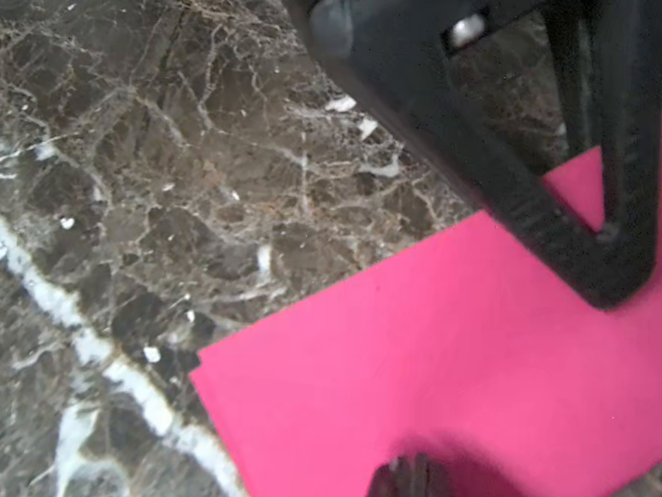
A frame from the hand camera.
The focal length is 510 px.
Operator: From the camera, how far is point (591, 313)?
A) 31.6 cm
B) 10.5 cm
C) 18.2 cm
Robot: B
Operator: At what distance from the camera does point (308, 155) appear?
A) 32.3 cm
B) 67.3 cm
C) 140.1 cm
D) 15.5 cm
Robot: D
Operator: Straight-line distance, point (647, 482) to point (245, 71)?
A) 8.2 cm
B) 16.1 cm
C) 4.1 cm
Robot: B
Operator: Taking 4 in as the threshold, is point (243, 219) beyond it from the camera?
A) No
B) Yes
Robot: B
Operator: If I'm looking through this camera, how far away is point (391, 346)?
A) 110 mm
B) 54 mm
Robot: A
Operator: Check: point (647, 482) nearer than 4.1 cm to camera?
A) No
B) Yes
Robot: A
